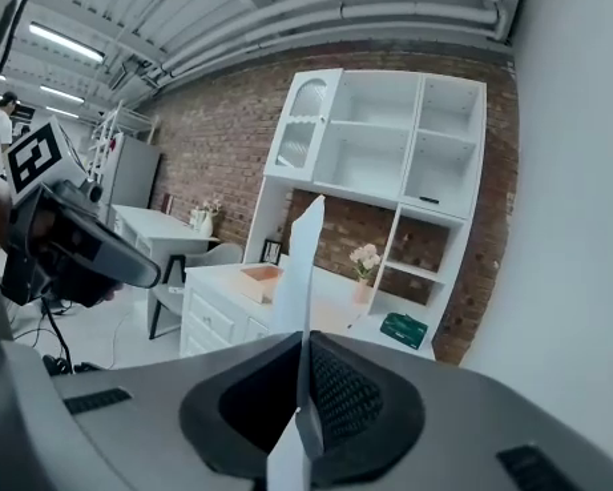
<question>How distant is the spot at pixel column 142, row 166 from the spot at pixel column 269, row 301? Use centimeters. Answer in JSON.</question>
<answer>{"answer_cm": 260.5}</answer>
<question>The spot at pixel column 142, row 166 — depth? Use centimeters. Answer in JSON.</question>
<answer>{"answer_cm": 203.0}</answer>
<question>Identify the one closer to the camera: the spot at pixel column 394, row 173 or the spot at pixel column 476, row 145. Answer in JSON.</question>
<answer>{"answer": "spot at pixel column 476, row 145"}</answer>
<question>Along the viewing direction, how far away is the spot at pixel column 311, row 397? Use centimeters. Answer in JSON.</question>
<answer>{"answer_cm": 10.2}</answer>
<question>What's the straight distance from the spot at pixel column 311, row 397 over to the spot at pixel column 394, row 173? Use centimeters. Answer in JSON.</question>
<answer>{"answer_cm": 112.0}</answer>
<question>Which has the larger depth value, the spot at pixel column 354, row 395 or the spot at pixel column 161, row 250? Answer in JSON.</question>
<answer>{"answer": "spot at pixel column 161, row 250"}</answer>
